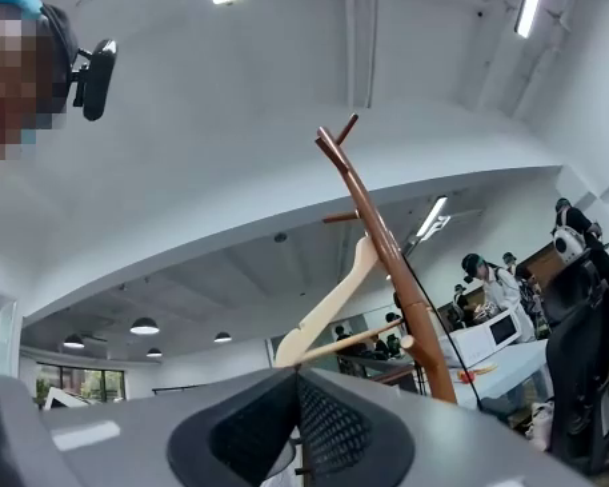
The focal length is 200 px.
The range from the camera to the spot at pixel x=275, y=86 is 180.2 centimetres.
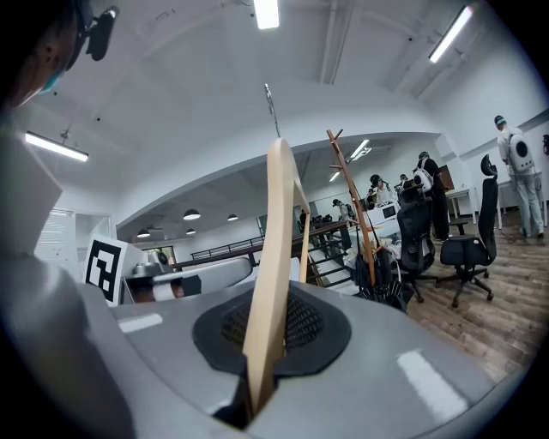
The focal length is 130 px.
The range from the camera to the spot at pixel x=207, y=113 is 166.6 centimetres.
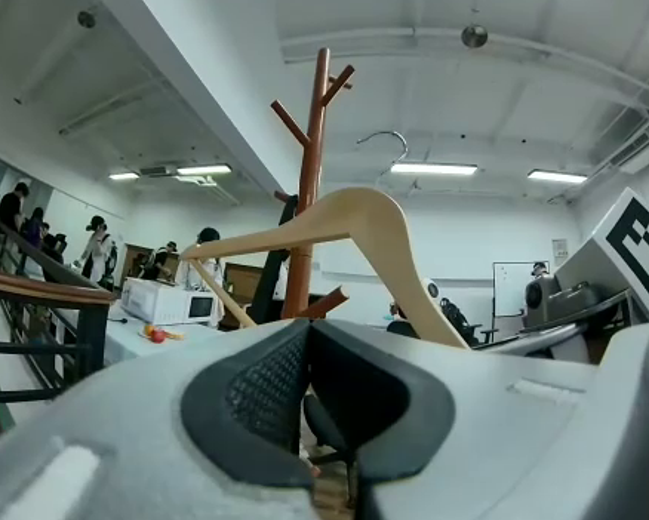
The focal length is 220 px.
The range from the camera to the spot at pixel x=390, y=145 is 308.8 centimetres.
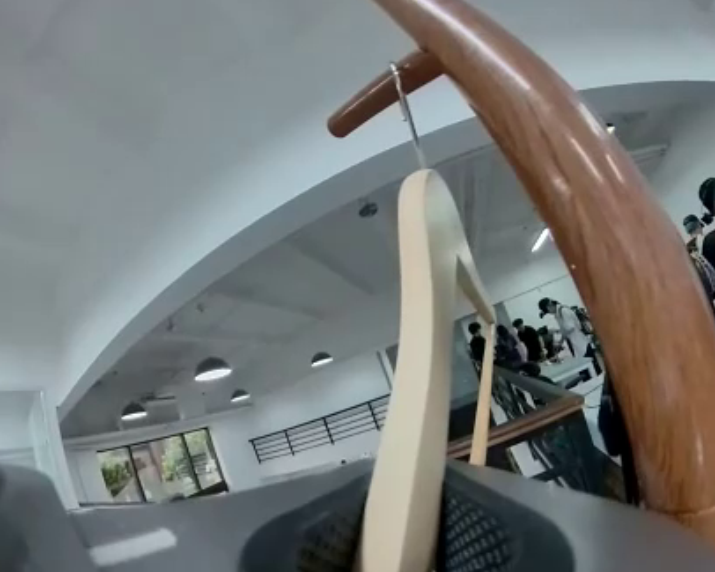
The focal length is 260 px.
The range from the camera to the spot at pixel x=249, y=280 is 422.3 centimetres.
